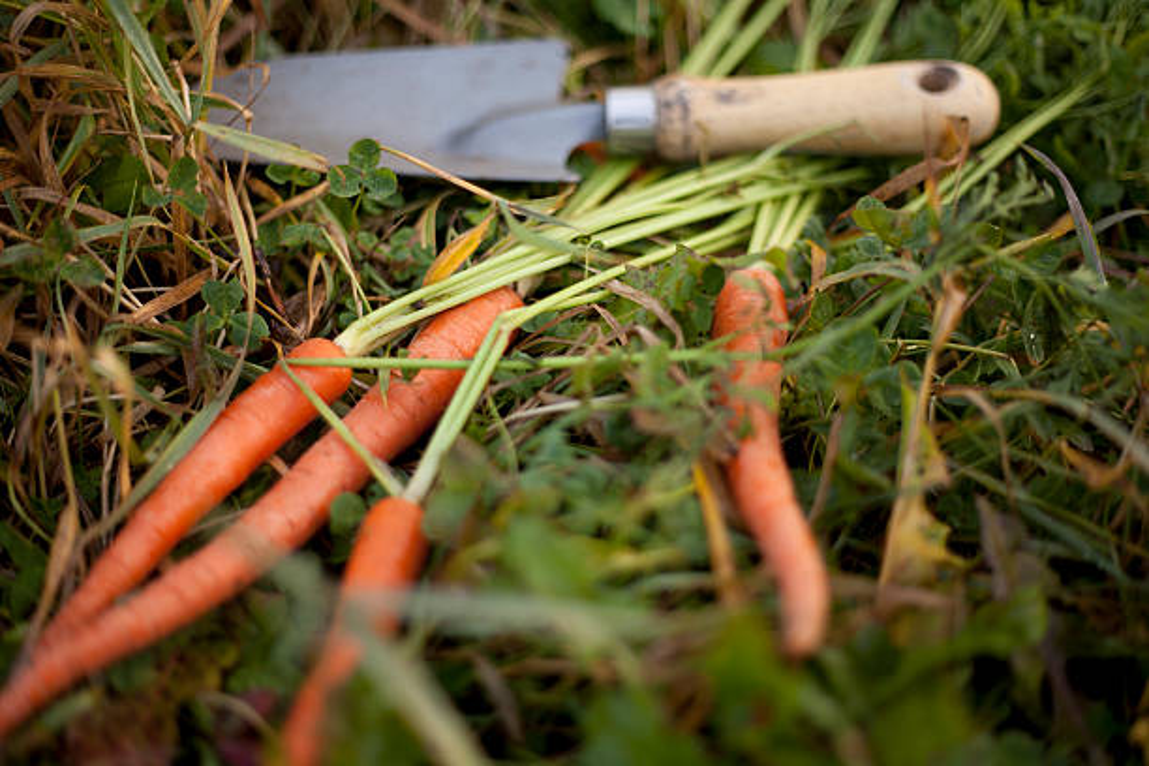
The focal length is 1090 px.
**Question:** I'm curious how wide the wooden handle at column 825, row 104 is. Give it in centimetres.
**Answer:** Roughly 3.0 cm

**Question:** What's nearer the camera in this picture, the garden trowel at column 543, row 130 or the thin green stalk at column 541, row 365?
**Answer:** The thin green stalk

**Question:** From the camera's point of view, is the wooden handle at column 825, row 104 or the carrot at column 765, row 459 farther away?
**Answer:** The wooden handle

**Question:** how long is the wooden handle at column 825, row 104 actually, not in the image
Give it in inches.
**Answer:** Roughly 5.1 in

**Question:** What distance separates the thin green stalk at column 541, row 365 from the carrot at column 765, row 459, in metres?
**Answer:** Roughly 0.074 m

